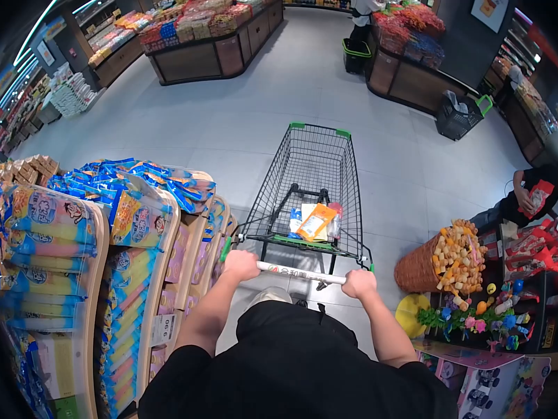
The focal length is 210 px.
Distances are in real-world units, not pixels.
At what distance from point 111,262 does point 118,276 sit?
57 mm

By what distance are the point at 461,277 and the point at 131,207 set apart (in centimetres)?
150.5

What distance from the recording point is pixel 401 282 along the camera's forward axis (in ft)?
4.700

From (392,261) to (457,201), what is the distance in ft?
3.822

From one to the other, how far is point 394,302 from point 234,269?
1.484m

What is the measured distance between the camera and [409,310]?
1.325 m

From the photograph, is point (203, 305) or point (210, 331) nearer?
point (210, 331)

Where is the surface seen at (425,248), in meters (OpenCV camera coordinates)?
(0.928, 0.227, 1.099)

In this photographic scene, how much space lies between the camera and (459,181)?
6.020ft

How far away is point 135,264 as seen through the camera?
0.590 metres

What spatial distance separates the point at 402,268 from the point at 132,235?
172.9 cm

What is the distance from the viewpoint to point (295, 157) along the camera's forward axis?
1.302m

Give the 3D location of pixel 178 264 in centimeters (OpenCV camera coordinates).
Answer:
(-44.9, 24.0, 86.0)

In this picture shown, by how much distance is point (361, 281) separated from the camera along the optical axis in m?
0.600

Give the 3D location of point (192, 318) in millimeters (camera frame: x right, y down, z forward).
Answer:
(-196, 243, 409)

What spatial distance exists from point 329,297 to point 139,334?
1380 mm

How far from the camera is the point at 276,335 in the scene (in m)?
0.418

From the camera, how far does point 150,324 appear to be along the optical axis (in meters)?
0.593

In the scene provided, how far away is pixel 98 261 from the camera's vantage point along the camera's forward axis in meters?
0.374
